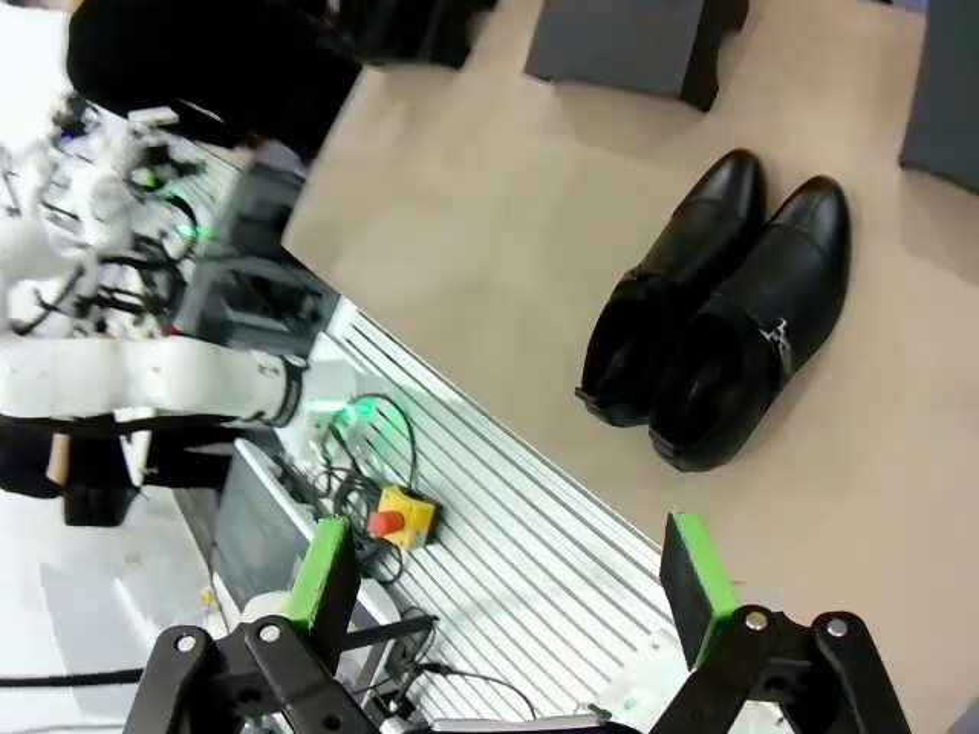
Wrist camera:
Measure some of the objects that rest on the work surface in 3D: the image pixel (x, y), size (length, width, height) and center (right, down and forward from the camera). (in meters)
1. black leather shoe: [759, 328], [0.257, 0.077, 0.099], [0.217, -0.037, 0.386] m

